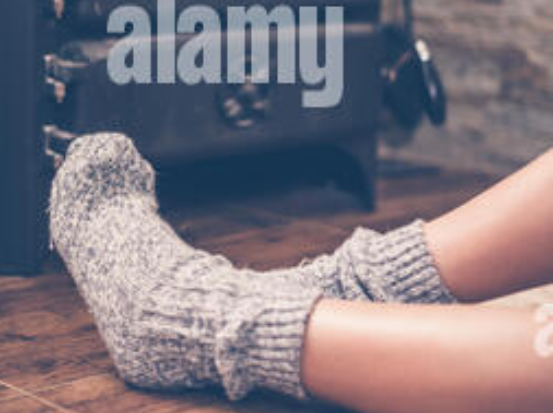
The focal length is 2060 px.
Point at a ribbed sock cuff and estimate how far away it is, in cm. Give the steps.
Location: (265, 344)
Edges: (230, 398), (304, 289)
Span in the image = √((304 − 230)² + (398 − 289)²) = 132 px
Real span ≈ 10.1 cm
Depth = focal length × real span / span in the image = 2060 × 10.1 / 132 = 157.6 cm
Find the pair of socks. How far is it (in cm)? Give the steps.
Location: (199, 287)
Edges: (51, 239), (453, 300)
Span in the image = √((453 − 51)² + (300 − 239)²) = 407 px
Real span ≈ 32.3 cm
Depth = focal length × real span / span in the image = 2060 × 32.3 / 407 = 163.5 cm
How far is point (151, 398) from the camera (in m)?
1.686
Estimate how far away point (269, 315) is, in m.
1.567
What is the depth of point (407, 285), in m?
1.652
